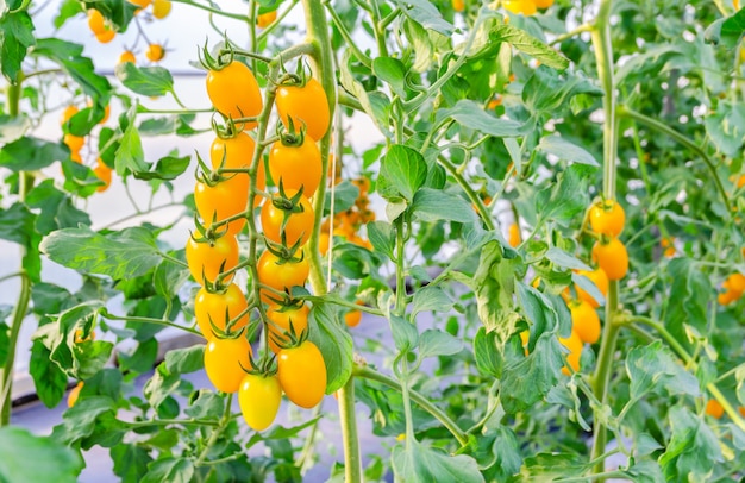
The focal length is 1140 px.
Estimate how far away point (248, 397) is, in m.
0.617
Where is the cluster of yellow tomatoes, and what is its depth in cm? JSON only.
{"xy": [279, 237], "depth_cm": 61.7}
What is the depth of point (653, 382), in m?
0.782
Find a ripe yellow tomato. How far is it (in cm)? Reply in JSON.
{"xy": [235, 93], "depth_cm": 61.5}
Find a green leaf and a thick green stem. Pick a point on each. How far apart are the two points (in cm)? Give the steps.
Green leaf: at (104, 251), depth ≈ 68.8 cm
Thick green stem: at (415, 399), depth ≈ 70.6 cm
Gap in the image plane ≈ 21.0 cm
Depth gap = 70.6 - 68.8 = 1.8 cm
Distance = √(gap in the image plane² + depth gap²) = √(21.0² + 1.8²) = 21.1 cm
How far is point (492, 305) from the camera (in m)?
0.646
